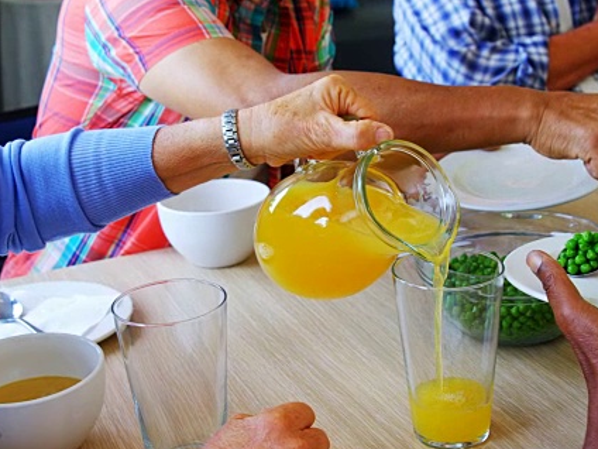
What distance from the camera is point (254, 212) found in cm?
127

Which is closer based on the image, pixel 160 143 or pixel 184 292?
pixel 184 292

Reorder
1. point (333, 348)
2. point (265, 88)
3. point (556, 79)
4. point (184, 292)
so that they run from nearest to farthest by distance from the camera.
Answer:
1. point (184, 292)
2. point (333, 348)
3. point (265, 88)
4. point (556, 79)

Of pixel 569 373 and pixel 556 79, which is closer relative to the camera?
pixel 569 373

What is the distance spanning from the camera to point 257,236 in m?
0.96

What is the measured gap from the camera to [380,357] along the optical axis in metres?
1.06

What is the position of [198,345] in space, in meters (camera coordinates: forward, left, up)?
(0.85, 0.09, -0.11)

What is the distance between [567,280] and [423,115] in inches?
19.1

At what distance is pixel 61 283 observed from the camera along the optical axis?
124cm

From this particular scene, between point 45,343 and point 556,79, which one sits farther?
point 556,79

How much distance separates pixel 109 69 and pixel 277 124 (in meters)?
0.50

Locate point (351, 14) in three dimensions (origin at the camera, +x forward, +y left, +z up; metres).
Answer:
(3.88, -0.21, 0.84)

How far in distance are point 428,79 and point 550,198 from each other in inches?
33.3

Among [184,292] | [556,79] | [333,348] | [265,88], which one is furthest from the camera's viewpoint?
[556,79]

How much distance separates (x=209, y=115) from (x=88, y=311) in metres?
0.33

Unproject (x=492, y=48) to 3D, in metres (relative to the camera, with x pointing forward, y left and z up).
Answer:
(2.02, -0.40, 0.36)

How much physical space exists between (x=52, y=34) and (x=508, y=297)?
259cm

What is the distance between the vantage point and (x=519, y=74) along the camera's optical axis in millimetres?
1995

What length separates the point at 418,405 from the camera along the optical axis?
89 cm

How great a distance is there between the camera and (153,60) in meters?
1.35

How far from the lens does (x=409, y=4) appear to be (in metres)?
2.14

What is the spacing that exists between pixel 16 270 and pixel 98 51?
0.39 metres

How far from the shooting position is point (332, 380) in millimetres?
1018
